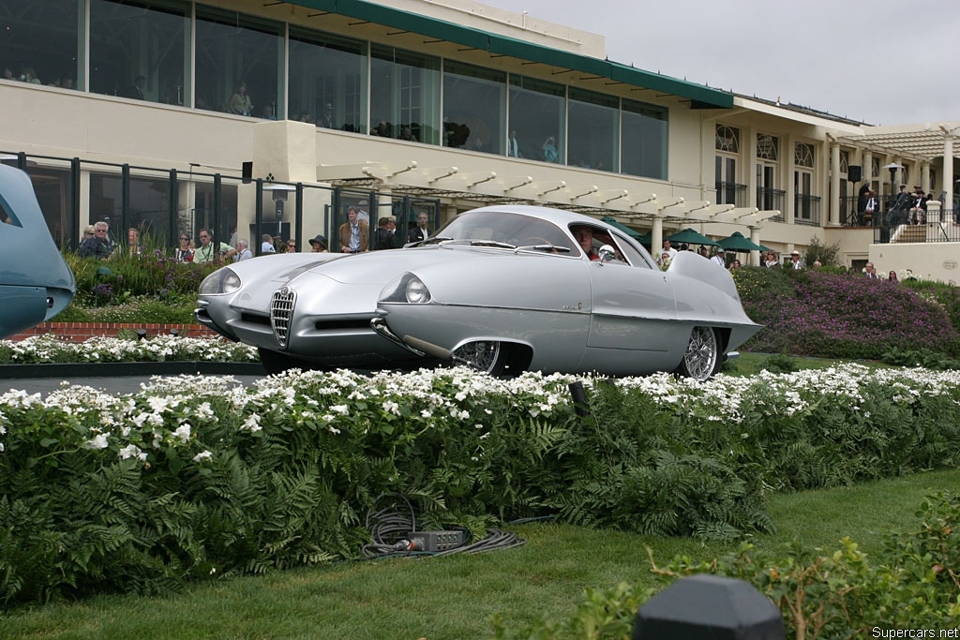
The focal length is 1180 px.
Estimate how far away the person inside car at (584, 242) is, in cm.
1023.4
